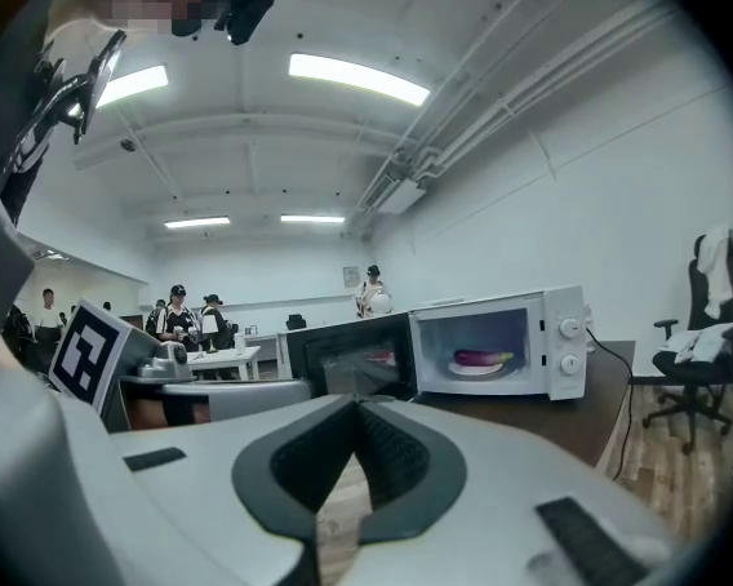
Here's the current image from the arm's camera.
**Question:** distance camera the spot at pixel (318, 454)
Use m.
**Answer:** I'd say 0.064 meters.

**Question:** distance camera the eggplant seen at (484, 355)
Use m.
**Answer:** I'd say 0.489 meters.

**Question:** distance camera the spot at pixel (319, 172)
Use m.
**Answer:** I'd say 2.995 meters.

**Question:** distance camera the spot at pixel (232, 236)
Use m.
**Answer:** I'd say 3.859 meters.

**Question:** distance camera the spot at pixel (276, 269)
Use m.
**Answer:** I'd say 4.272 meters.

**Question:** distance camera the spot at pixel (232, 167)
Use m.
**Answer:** I'd say 2.379 meters.

